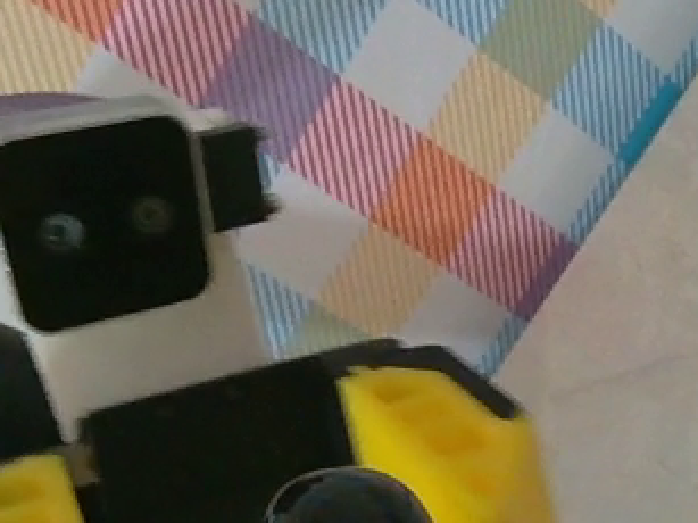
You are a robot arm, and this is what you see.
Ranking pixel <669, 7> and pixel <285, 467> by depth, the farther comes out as pixel <669, 7>.
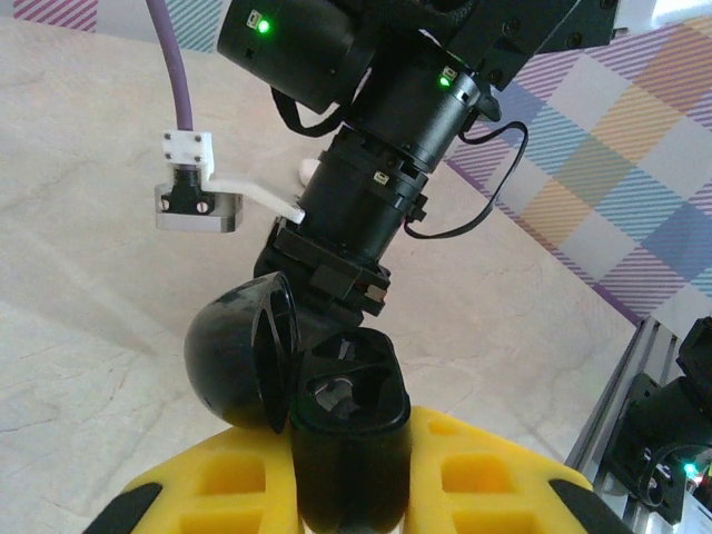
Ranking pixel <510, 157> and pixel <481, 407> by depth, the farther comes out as pixel <510, 157>.
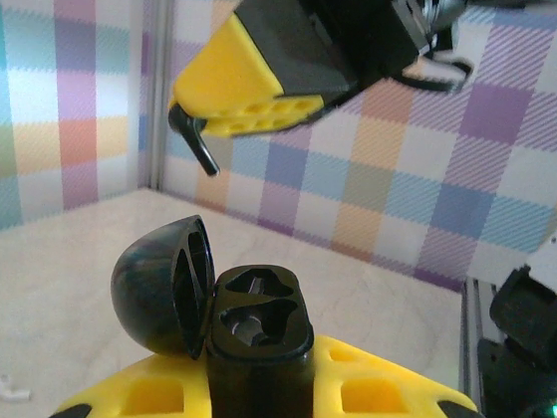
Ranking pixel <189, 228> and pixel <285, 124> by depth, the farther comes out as pixel <285, 124>.
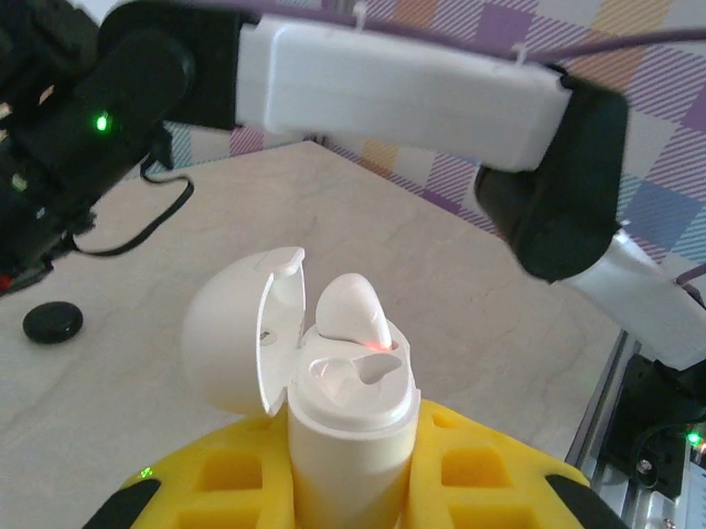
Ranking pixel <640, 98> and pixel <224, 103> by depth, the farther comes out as pixel <640, 98>.
